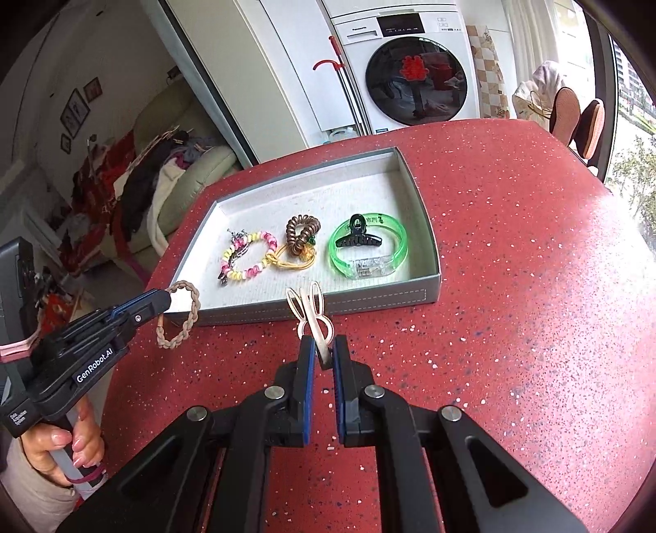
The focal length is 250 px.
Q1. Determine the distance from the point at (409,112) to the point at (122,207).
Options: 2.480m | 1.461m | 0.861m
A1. 1.461m

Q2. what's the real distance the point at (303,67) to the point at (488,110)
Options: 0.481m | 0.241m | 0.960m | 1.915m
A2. 0.960m

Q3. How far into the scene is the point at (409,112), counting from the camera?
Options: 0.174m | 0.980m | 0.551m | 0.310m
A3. 0.980m

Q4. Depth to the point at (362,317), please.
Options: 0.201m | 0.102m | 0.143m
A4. 0.201m

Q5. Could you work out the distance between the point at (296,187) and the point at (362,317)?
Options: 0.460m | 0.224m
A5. 0.224m

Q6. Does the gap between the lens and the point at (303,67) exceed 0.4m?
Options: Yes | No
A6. Yes

